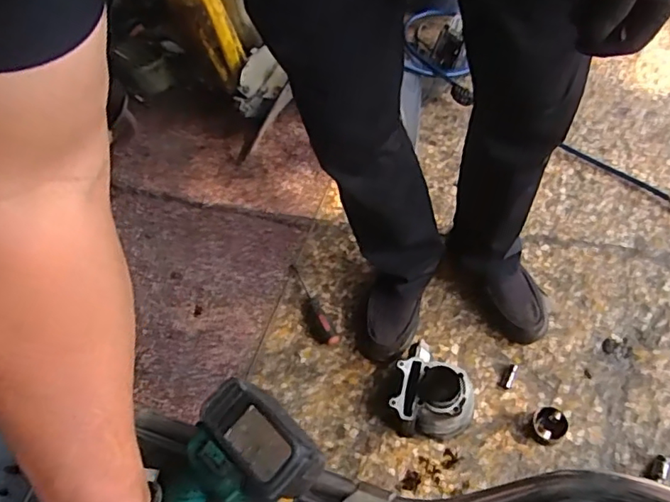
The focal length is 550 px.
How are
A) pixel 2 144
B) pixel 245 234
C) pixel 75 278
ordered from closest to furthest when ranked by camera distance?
pixel 2 144 → pixel 75 278 → pixel 245 234

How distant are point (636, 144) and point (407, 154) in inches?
26.48

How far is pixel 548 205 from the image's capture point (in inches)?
41.42

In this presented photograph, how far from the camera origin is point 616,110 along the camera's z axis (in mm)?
1176

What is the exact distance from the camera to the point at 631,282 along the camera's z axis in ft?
3.115

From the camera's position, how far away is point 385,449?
855 millimetres

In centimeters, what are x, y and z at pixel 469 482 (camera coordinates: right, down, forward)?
(20.2, 34.2, 81.0)

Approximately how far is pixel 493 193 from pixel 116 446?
22.79 inches

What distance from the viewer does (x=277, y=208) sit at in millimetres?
1140

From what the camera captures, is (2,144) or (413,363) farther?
(413,363)

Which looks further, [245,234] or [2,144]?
[245,234]

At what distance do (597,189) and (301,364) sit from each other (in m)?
0.678

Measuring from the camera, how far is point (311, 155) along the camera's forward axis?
3.878 ft

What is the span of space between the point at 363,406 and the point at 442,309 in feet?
0.715

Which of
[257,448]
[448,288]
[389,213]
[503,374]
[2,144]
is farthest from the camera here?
[448,288]

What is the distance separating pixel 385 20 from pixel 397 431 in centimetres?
60.1

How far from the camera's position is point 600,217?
1031mm

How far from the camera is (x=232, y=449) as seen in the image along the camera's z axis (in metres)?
0.500

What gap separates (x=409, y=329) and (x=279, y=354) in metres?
0.227

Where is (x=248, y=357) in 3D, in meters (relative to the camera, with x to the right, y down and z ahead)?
(-0.142, 0.180, 0.965)

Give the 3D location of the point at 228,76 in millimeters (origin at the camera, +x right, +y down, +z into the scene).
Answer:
(-239, -401, 1284)

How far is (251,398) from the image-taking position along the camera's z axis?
1.691 ft

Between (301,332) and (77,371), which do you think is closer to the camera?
(77,371)
